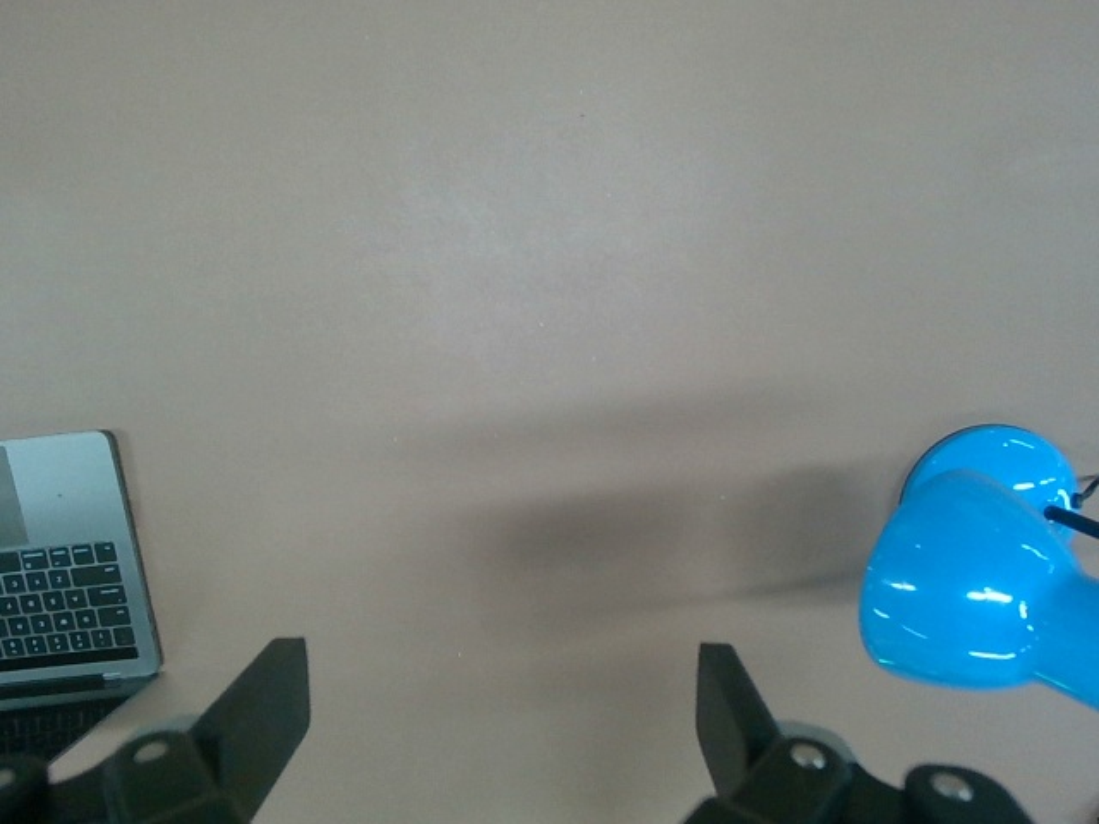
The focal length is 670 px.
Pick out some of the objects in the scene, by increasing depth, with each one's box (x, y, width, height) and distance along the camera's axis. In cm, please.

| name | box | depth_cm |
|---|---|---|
| blue desk lamp | [860, 426, 239, 283] | 29.9 |
| silver laptop | [0, 431, 161, 329] | 55.1 |

